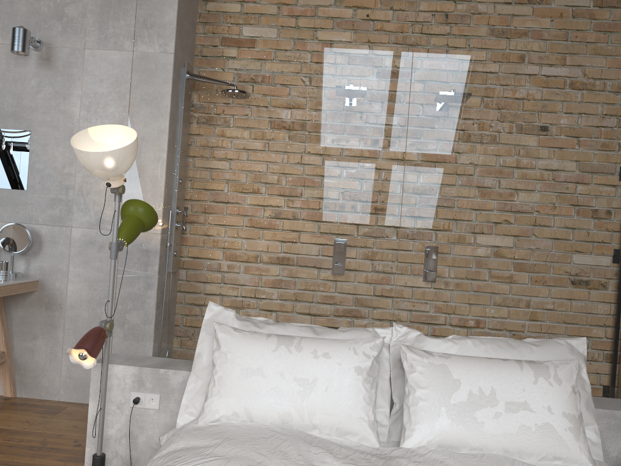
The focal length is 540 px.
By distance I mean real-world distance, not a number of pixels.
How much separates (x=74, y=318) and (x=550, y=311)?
2.78m

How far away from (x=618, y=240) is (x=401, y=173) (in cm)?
109

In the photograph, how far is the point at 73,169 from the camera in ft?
11.2

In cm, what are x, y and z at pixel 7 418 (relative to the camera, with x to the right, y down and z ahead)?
(-172, 105, 308)

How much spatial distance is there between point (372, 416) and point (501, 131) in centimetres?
149

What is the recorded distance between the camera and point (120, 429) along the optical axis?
254 cm

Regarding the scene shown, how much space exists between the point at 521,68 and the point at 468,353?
1.40m

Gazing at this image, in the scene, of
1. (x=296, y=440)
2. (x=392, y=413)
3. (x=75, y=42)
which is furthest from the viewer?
(x=75, y=42)

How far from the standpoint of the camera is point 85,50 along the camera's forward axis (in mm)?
3416

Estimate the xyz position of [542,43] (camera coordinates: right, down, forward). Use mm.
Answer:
(1124, -921, 2622)

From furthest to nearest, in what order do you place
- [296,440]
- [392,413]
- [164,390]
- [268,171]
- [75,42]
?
[75,42] > [268,171] > [164,390] > [392,413] > [296,440]

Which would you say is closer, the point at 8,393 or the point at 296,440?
the point at 296,440

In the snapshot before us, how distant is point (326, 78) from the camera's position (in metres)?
2.69

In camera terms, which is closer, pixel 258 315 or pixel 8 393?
pixel 258 315

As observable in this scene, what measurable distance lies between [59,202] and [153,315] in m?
1.22

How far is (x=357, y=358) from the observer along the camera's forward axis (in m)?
2.15

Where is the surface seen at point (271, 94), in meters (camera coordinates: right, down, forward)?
(-0.20, -0.69, 2.70)

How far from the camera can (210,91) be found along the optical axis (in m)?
2.72

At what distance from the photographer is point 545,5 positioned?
262 cm

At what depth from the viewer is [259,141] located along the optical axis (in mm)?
2707

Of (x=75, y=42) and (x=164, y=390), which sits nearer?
(x=164, y=390)

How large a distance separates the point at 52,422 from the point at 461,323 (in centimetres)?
232

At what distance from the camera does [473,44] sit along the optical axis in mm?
2642
